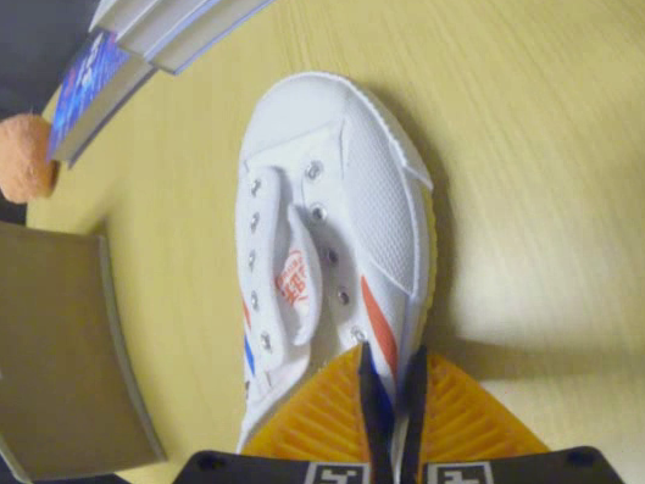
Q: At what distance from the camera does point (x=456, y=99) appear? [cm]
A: 17.3
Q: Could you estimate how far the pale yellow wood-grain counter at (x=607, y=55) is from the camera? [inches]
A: 5.0
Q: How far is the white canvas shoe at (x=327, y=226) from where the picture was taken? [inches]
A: 6.4
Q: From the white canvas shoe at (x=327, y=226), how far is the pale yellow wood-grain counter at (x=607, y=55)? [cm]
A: 15.7
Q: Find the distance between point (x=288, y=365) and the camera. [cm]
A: 16.3
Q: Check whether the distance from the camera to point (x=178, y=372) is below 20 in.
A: Yes.
